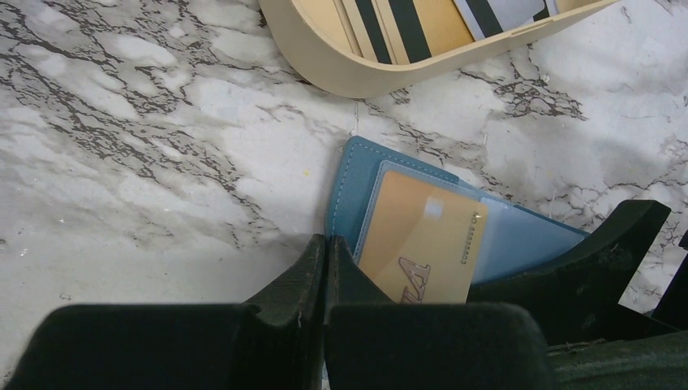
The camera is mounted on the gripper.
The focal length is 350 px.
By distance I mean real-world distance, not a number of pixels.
How far is point (529, 210) away from point (495, 97)? Reply in plain English.

Looks like 64 mm.

Is point (169, 133) farther from the camera than point (642, 98), or is it the other way around? Reply in plain English.

Farther: point (642, 98)

How far is point (529, 210) from me, looking through this camera? Reply in plain English.

Close to 191 mm.

Check whether the distance from the camera to point (294, 186) exceeds 300 mm. True or false?

False.

Please compute the straight-line distance between point (642, 98) and point (169, 133). Reply in plain English.

Estimated: 287 mm.

Between point (495, 97) and point (389, 264), what's closest to the camera? Reply in plain English.

Going with point (389, 264).

Need depth of point (661, 19) from the camera. Reply in plain English.

It's about 242 mm away.

